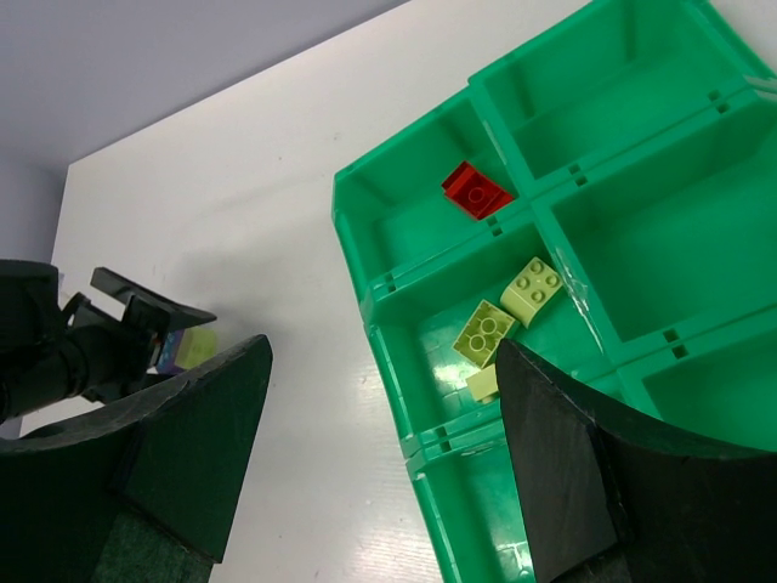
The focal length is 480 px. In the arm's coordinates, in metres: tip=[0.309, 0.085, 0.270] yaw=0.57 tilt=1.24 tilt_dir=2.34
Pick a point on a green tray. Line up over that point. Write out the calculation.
Green tray: pixel (637, 227)
Going straight down, the gripper lands at: (558, 403)
Error right in the picture ≈ 0.072 m
Error up in the picture ≈ 0.125 m
Picture right, in the arm's axes = (cos(yaw), sin(yaw)) = (cos(0.57), sin(0.57)) = (0.842, 0.540)
Picture up, in the arm's axes = (-sin(yaw), cos(yaw)) = (-0.540, 0.842)
Move = error right * picture right + error up * picture up = 0.072 * (0.842, 0.540) + 0.125 * (-0.540, 0.842) = (-0.007, 0.144) m
Target = tip + move = (0.309, 0.085) + (-0.007, 0.144) = (0.302, 0.229) m
Length of the move = sqrt((-0.007)^2 + 0.144^2) = 0.144 m
Lined up before the move (within 0.02 m)? 0.144 >= 0.02, so no
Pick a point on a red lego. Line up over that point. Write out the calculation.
Red lego: pixel (474, 193)
Going straight down, the gripper lands at: (558, 403)
Error right in the picture ≈ -0.041 m
Error up in the picture ≈ 0.163 m
Picture right, in the arm's axes = (cos(yaw), sin(yaw)) = (cos(0.57), sin(0.57)) = (0.842, 0.540)
Picture up, in the arm's axes = (-sin(yaw), cos(yaw)) = (-0.540, 0.842)
Move = error right * picture right + error up * picture up = -0.041 * (0.842, 0.540) + 0.163 * (-0.540, 0.842) = (-0.123, 0.115) m
Target = tip + move = (0.309, 0.085) + (-0.123, 0.115) = (0.186, 0.200) m
Length of the move = sqrt((-0.123)^2 + 0.115^2) = 0.168 m
Lined up before the move (within 0.02 m)? 0.168 >= 0.02, so no
